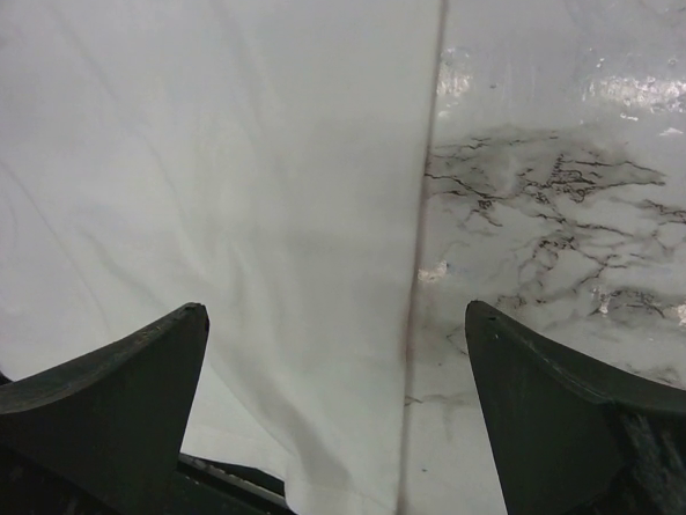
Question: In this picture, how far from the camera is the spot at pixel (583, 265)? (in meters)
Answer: 0.187 meters

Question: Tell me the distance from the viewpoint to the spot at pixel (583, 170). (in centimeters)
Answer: 17.9 centimeters

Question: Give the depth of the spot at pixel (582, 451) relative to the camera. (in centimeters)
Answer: 7.3 centimeters

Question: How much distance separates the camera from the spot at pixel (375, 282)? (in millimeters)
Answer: 227 millimeters

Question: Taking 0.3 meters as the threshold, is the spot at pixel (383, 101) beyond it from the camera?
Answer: No

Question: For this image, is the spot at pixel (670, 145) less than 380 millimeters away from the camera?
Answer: Yes

